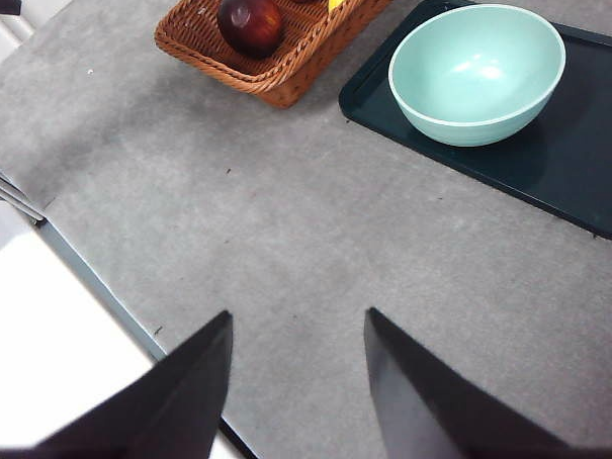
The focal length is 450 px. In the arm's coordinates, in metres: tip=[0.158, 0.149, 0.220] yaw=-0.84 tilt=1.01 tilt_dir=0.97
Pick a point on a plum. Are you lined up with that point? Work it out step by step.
Plum: pixel (251, 22)
Going straight down, the gripper lands at: (409, 438)
Gap right in the picture ≈ -0.095 m
Gap up in the picture ≈ 0.366 m
Picture right, in the arm's axes = (cos(yaw), sin(yaw)) = (cos(-0.84), sin(-0.84)) = (0.667, -0.745)
Picture up, in the arm's axes = (-sin(yaw), cos(yaw)) = (0.745, 0.667)
Move = gap right × picture right + gap up × picture up = -0.095 × (0.667, -0.745) + 0.366 × (0.745, 0.667) = (0.209, 0.315) m
New position = tip + move = (0.158, 0.149) + (0.209, 0.315) = (0.367, 0.464) m
Distance to move = √(0.209² + 0.315²) = 0.378 m
Lined up (within 0.02 m)? 0.378 ≥ 0.02, so no
